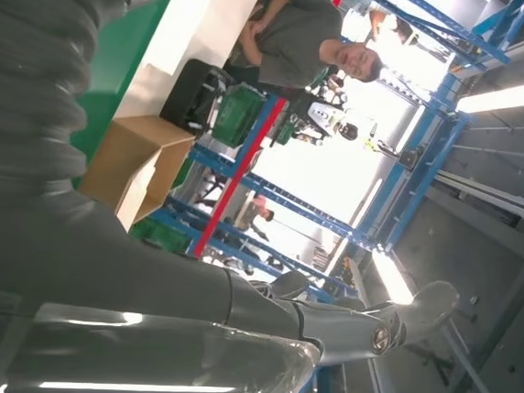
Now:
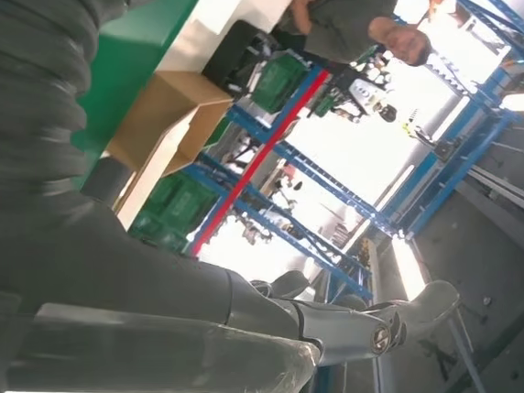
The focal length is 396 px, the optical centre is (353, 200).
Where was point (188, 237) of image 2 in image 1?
hidden
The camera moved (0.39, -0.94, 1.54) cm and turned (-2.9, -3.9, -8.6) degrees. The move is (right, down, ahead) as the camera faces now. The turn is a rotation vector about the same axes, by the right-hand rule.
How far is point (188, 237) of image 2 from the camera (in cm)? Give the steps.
In image 1: hidden, so can't triangulate
Estimated depth ≈ 269.3 cm
